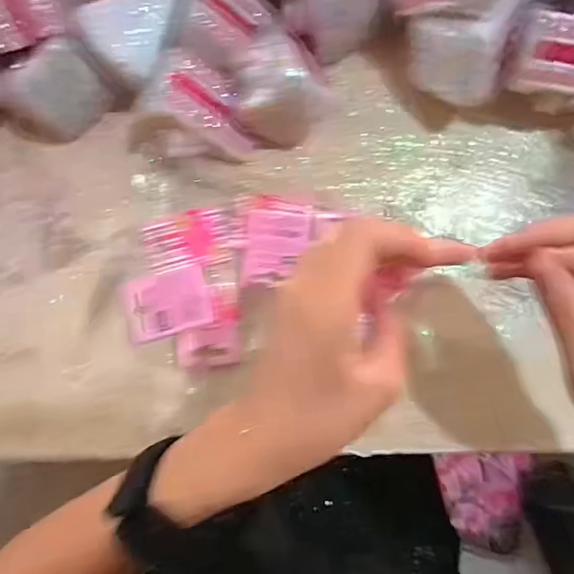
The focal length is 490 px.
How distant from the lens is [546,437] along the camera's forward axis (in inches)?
14.21

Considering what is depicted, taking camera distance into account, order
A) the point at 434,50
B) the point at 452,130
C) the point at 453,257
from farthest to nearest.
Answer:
the point at 452,130
the point at 434,50
the point at 453,257

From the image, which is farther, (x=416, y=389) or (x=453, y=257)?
(x=416, y=389)

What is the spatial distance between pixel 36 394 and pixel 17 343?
0.131 feet

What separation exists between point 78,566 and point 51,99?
306 millimetres

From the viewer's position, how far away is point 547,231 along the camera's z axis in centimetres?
25.4

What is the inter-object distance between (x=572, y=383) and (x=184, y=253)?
257 millimetres

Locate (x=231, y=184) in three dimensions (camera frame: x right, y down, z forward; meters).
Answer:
(-0.043, -0.080, 0.373)

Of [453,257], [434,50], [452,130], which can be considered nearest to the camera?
[453,257]

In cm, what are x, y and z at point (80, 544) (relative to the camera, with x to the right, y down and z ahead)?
(-12.3, 15.2, 30.1)

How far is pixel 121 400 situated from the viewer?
1.182 feet

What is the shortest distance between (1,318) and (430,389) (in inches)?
12.53

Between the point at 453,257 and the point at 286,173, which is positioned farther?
the point at 286,173

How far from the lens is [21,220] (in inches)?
14.44

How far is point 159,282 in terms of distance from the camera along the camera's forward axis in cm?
36.0

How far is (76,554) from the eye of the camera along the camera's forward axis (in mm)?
298

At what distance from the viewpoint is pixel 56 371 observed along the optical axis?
36.3 centimetres

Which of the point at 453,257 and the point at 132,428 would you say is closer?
the point at 453,257

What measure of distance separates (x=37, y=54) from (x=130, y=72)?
0.063 meters

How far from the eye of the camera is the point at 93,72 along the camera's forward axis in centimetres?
34.1

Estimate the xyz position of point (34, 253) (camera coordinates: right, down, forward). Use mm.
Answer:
(-192, -26, 365)

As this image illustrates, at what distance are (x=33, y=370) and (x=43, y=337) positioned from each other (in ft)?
0.081

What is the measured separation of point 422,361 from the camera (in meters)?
0.366
